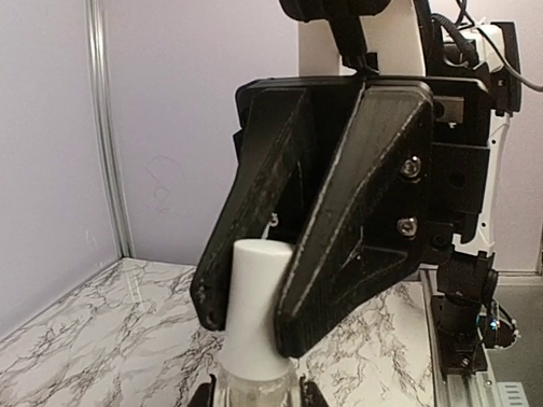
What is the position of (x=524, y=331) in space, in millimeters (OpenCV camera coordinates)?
(415, 205, 472)

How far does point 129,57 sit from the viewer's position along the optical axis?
0.77 m

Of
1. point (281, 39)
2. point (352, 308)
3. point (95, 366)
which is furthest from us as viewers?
point (281, 39)

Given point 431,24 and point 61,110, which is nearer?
point 431,24

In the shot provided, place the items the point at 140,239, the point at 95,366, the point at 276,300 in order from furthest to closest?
1. the point at 140,239
2. the point at 95,366
3. the point at 276,300

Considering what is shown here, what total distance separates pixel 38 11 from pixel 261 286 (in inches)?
32.92

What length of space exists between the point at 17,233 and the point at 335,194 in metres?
0.73

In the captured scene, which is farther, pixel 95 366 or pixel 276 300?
pixel 95 366

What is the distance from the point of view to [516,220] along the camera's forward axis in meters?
0.63

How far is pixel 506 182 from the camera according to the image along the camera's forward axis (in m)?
0.62

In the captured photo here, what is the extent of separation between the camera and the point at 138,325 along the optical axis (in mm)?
581

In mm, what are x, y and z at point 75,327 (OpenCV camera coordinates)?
(-354, 226, 568)

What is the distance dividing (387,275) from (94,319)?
63.7 centimetres

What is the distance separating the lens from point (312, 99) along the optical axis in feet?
0.39

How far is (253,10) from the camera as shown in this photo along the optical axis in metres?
0.66

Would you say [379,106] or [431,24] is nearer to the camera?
[379,106]

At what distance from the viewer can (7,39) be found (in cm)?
53.2

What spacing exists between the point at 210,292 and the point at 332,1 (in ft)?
0.29

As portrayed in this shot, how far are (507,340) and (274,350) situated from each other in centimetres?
56.3

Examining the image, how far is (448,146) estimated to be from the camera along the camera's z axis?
116mm

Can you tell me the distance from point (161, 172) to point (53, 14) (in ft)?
1.51

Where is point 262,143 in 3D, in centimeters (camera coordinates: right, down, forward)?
(-0.3, -1.7, 10.4)

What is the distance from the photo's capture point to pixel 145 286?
2.352ft
